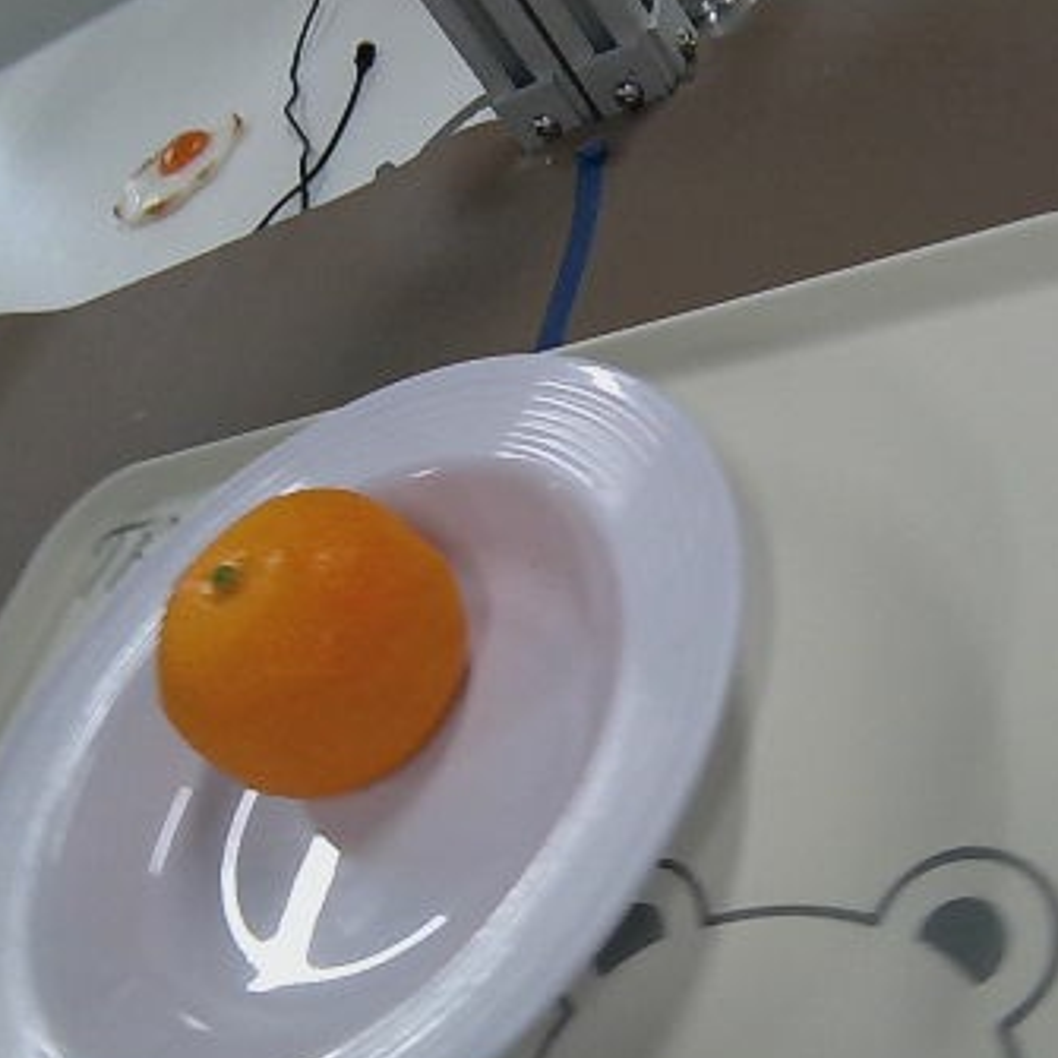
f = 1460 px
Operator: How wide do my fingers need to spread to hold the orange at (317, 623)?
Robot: That'd be about 0.073 m.
